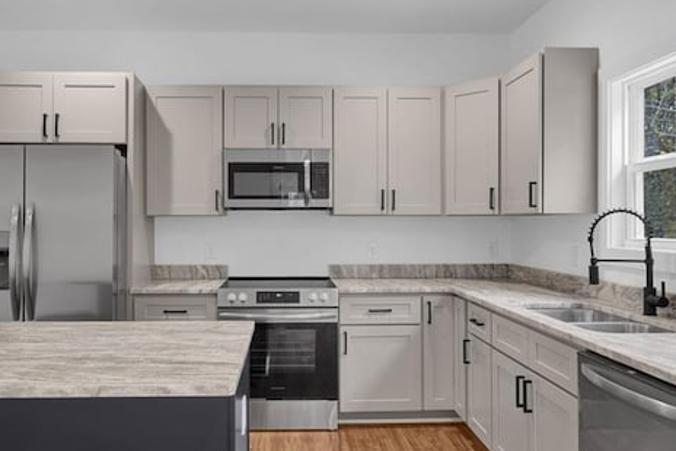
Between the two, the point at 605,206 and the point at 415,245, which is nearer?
the point at 605,206

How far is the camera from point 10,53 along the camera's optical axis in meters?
3.75

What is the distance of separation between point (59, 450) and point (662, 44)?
286 cm

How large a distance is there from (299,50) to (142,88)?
1214mm

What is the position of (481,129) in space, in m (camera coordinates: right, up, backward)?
(0.95, 0.64, -3.59)

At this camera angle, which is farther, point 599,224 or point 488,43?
point 488,43

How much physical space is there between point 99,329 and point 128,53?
103 inches

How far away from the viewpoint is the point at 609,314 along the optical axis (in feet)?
8.36

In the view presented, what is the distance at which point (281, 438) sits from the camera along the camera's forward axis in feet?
10.7

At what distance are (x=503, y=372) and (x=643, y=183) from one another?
1204mm

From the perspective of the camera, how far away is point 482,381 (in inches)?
121

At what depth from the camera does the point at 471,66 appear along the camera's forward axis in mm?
4152

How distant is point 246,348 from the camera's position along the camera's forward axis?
5.58 feet

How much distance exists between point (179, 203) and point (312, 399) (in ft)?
5.19

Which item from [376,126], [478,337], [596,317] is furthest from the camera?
[376,126]

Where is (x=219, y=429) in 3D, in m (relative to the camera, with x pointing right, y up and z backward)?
(-0.32, -0.55, -1.40)

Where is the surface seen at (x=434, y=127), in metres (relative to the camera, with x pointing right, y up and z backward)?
(0.68, 0.69, -3.79)

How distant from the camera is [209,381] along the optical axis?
1.31 metres

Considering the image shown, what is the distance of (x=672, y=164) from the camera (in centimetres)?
259

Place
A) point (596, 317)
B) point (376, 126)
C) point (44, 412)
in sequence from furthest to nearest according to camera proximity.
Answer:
1. point (376, 126)
2. point (596, 317)
3. point (44, 412)

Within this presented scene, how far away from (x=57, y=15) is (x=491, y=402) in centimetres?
368

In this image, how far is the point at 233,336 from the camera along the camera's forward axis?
6.08ft

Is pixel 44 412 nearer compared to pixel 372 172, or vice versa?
pixel 44 412
